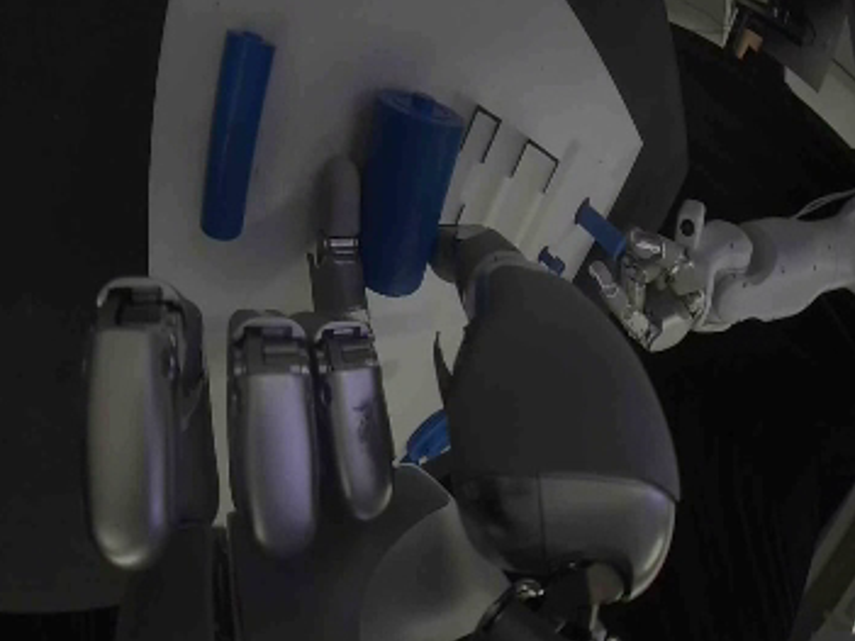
Question: What's the camera depth reading for the cylinder seen at (x=415, y=140)? [meters] Roughly is fine. Format: JSON
Answer: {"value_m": 0.10}

Question: check: width of the cylinder seen at (x=415, y=140) < 0.016 meters? Format: JSON
Answer: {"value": false}

